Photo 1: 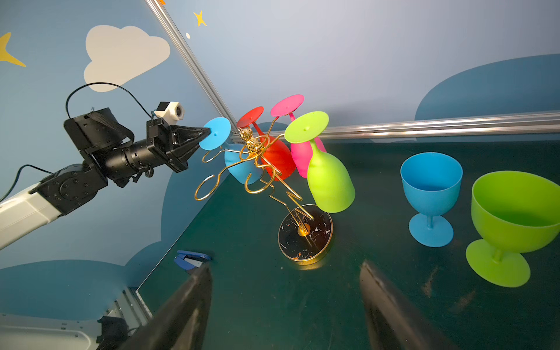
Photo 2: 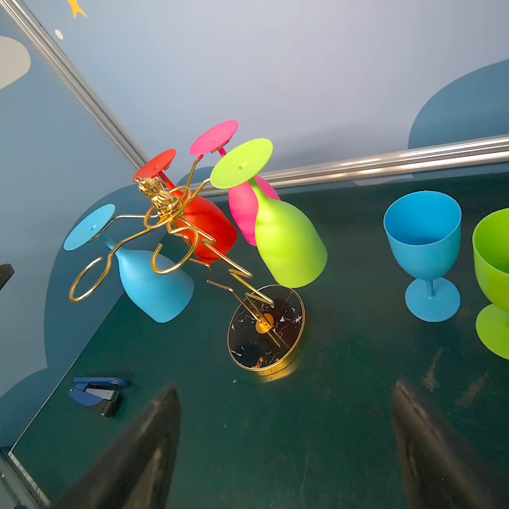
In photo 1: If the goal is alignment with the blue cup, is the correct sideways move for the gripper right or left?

Right

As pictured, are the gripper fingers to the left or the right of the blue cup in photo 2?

Left

